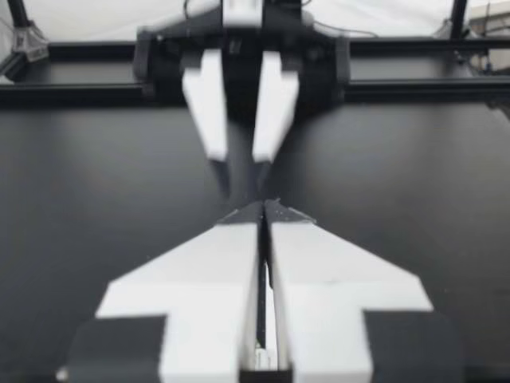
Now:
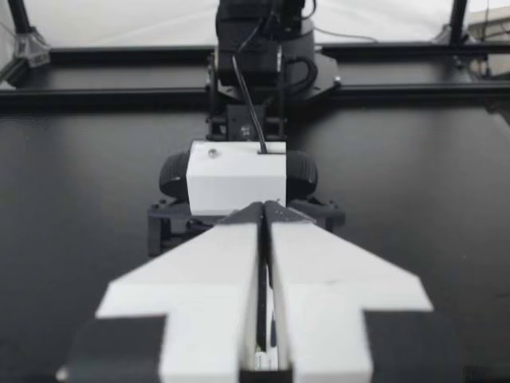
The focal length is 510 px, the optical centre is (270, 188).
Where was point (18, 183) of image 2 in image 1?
[18, 180]
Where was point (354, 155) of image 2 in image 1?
[354, 152]
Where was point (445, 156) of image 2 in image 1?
[446, 153]
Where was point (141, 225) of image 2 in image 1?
[141, 222]
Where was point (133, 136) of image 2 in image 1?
[132, 131]
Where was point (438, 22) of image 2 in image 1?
[439, 17]
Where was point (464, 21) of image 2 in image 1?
[466, 15]
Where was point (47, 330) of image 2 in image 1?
[47, 328]
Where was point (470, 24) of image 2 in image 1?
[471, 18]
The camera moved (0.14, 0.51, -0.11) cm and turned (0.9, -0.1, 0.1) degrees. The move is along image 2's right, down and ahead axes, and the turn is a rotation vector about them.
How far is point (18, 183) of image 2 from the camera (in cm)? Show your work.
Same point in image 1: (18, 180)
Lens distortion: small
Without the rotation = (18, 180) rotated by (-0.9, 0.1, -0.1) degrees = (19, 188)
Parallax in y = 188 − 183 = 5 px, too small to triangulate
Depth ≈ 60.0 cm
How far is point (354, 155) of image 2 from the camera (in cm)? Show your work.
Same point in image 1: (354, 152)
Lens distortion: small
Without the rotation = (354, 152) rotated by (-0.9, 0.1, -0.1) degrees = (355, 160)
Parallax in y = 160 − 155 = 5 px, too small to triangulate
Depth ≈ 62.7 cm
